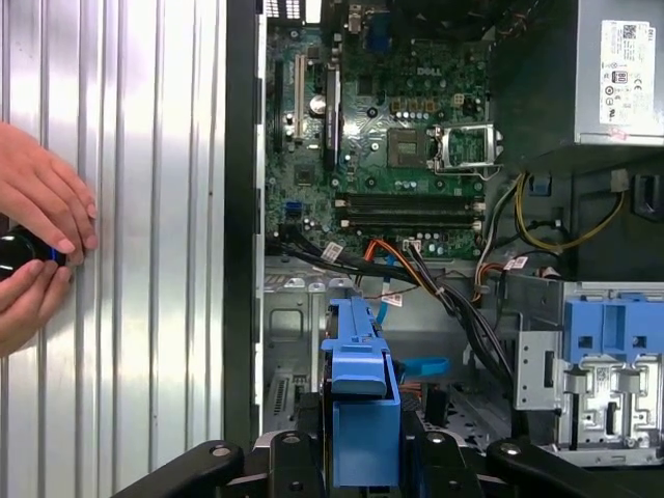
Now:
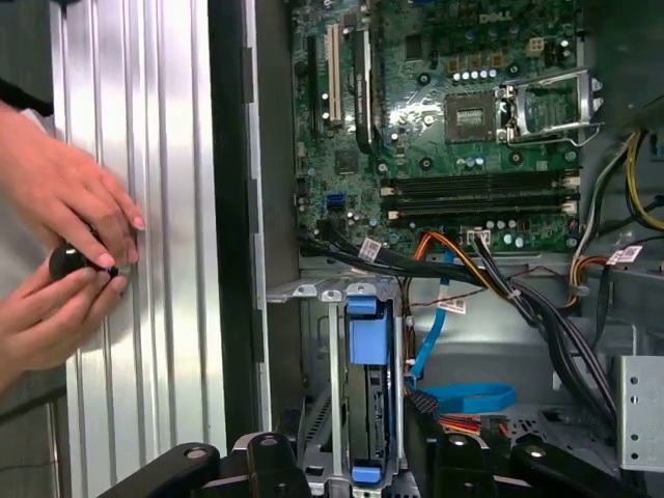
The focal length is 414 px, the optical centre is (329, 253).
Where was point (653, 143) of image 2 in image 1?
[531, 182]
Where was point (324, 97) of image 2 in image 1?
[288, 116]
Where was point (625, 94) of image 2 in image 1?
[517, 145]
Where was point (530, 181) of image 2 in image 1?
[449, 203]
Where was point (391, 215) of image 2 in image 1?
[343, 223]
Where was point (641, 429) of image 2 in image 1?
[529, 381]
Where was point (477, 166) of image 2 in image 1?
[411, 188]
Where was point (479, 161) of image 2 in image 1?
[413, 184]
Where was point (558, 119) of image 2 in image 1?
[471, 158]
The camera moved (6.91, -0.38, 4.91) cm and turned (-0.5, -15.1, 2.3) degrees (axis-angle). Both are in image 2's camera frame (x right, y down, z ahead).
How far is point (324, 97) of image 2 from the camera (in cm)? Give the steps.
Match in image 1: (288, 116)
Lens distortion: small
Corrected for the turn = (288, 116) rotated by (0.5, 15.1, -2.3) degrees = (392, 111)
Parallax in x = 392 - 324 = 68 px
Pixels from centre = 392 - 329 = 63 px
Depth = (focal length · move right - pixels from centre · move ahead) / parallax = (414 · 6.91 - 63 · 4.91) / 68 = (2860.74 - 309.33) / 68 = 2551.41 / 68 = 37.5 cm
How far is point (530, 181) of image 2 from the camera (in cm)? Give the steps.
Match in image 1: (449, 203)
Lens distortion: small
Corrected for the turn = (449, 203) rotated by (0.5, 15.1, -2.3) degrees = (578, 185)
Parallax in x = 578 - 530 = 48 px
Pixels from centre = 578 - 329 = 249 px
Depth = (focal length · move right - pixels from centre · move ahead) / parallax = (414 · 6.91 - 249 · 4.91) / 48 = (2860.74 - 1222.59) / 48 = 1638.15 / 48 = 34.1 cm
